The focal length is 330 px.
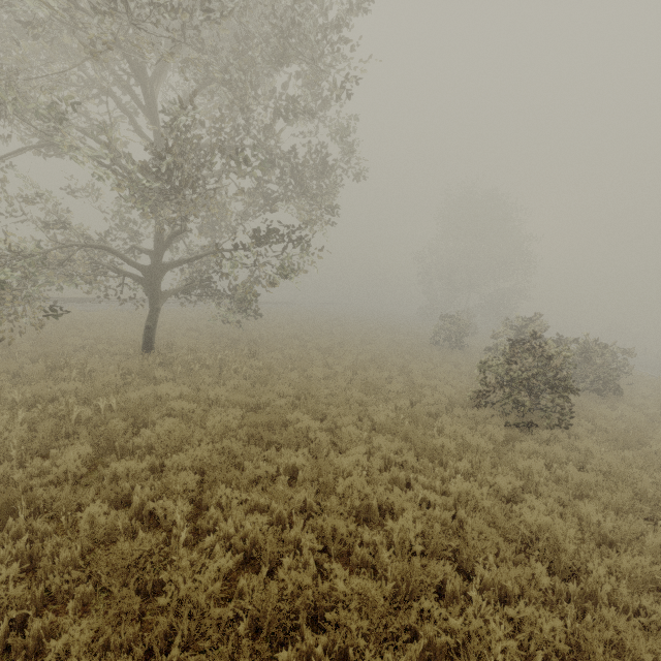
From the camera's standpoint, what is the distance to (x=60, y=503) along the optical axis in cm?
480

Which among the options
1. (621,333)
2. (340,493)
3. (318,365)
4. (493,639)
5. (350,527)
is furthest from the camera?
(621,333)

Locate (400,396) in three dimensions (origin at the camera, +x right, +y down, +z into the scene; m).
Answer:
(2.44, 2.29, 11.55)

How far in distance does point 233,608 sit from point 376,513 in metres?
2.66

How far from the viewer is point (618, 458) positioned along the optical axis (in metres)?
8.14

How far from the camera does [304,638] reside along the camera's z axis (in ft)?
11.3

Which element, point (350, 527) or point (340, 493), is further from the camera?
point (340, 493)

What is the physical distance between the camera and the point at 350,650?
3.27m

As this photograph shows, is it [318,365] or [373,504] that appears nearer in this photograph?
[373,504]

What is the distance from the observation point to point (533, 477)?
7.14 m

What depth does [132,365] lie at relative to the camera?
10.8 m

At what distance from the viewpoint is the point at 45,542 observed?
14.1ft

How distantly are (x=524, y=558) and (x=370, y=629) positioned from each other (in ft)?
10.2

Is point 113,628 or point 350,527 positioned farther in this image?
point 350,527

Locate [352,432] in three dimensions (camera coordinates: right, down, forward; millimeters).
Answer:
(512, 2347, 7625)

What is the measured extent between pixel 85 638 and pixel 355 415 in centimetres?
630

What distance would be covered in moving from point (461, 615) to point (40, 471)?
22.3ft

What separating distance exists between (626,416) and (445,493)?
10599 mm

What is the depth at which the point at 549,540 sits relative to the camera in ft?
16.3

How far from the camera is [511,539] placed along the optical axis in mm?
5527

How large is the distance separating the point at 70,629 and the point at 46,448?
4.39 metres

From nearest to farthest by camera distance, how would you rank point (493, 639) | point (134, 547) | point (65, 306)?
point (493, 639)
point (134, 547)
point (65, 306)
